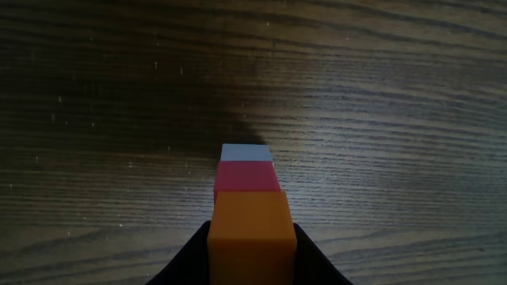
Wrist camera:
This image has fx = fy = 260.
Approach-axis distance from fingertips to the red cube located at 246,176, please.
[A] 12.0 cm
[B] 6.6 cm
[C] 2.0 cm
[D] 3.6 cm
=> [C] 2.0 cm
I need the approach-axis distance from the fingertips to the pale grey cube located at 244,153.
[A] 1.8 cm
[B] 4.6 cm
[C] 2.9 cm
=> [B] 4.6 cm
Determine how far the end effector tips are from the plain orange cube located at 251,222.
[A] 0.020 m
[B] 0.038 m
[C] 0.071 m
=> [A] 0.020 m
